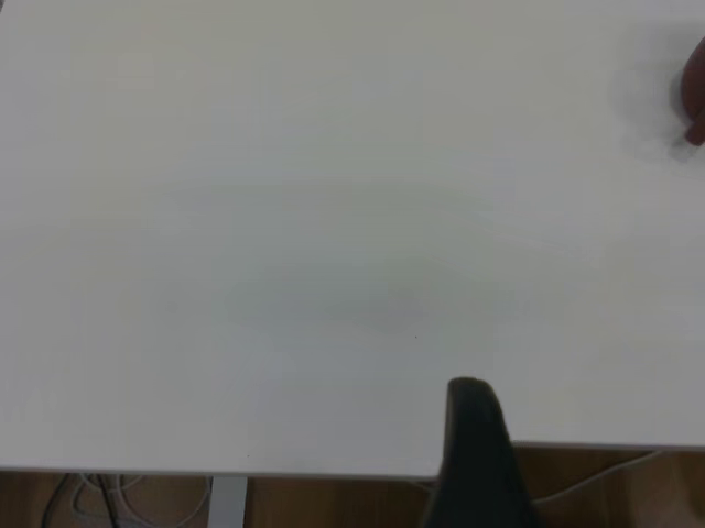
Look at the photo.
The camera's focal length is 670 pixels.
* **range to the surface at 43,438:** 44.8 cm.
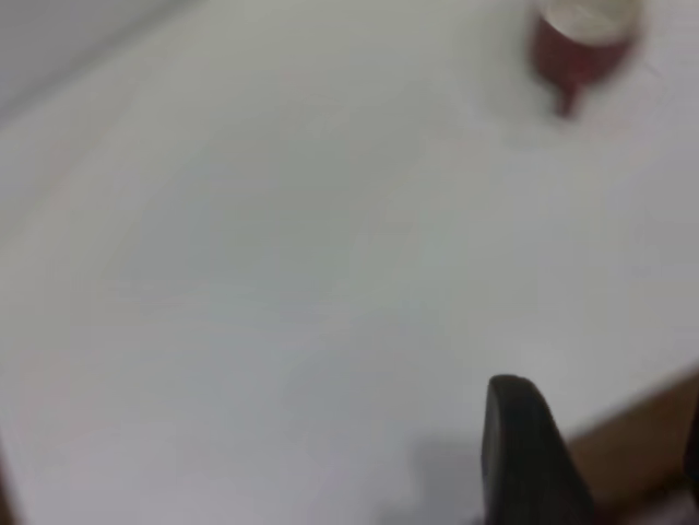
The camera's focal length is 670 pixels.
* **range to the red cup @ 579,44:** 53.8 cm.
